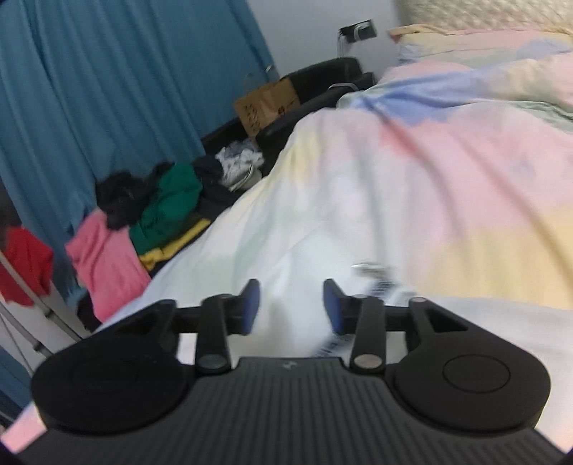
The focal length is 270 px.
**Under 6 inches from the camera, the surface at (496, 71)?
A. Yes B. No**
B

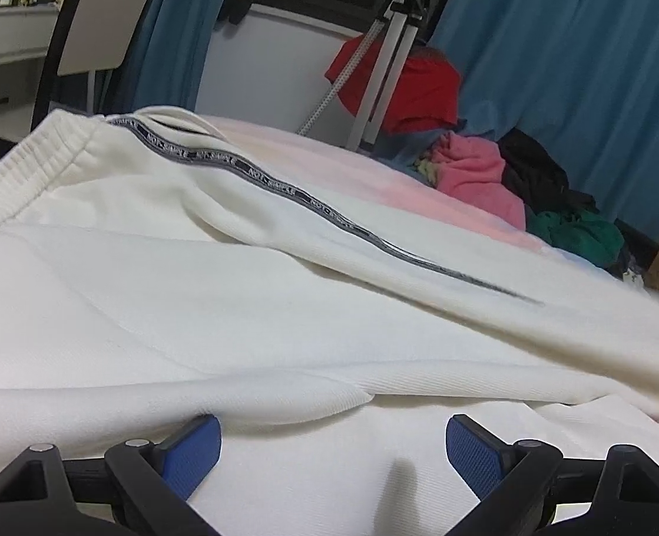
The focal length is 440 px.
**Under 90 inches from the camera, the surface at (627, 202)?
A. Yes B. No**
A

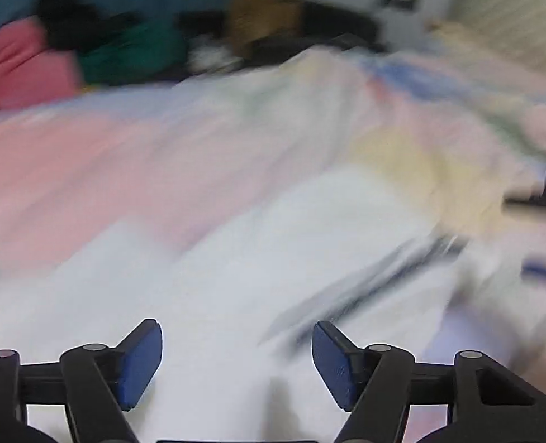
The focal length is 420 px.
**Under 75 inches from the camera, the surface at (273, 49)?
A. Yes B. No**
A

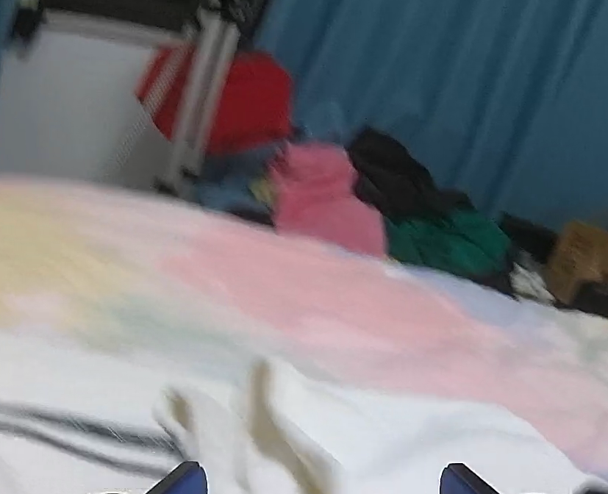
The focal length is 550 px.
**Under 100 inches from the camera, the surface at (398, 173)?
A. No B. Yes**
B

